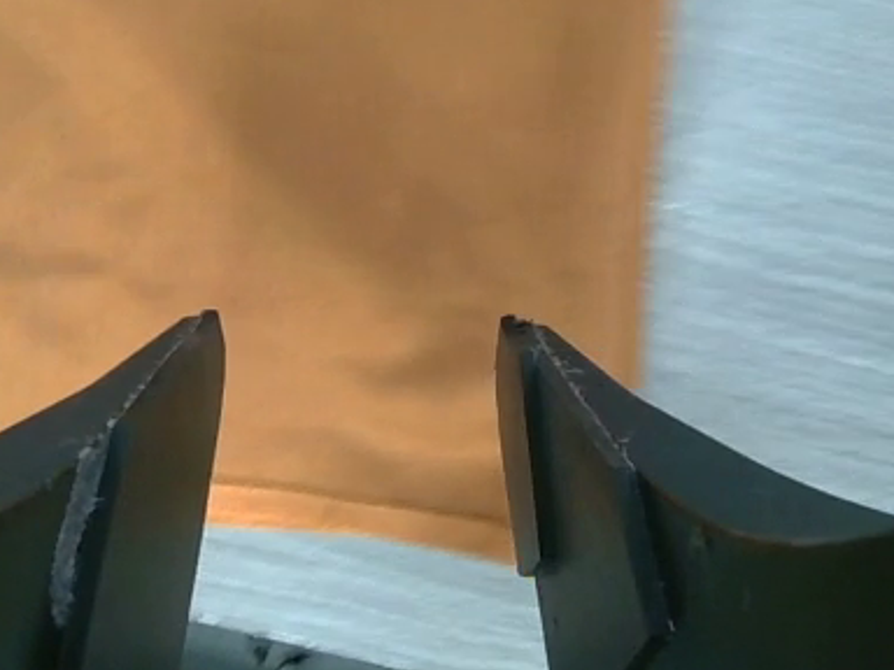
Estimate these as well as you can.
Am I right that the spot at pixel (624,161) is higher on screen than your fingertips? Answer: Yep.
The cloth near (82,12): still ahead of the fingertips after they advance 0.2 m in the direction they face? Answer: Nope
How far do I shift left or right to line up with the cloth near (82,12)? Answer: Something like 64 mm left.
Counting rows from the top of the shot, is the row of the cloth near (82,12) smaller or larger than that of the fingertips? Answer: The row number is smaller for the cloth near (82,12).
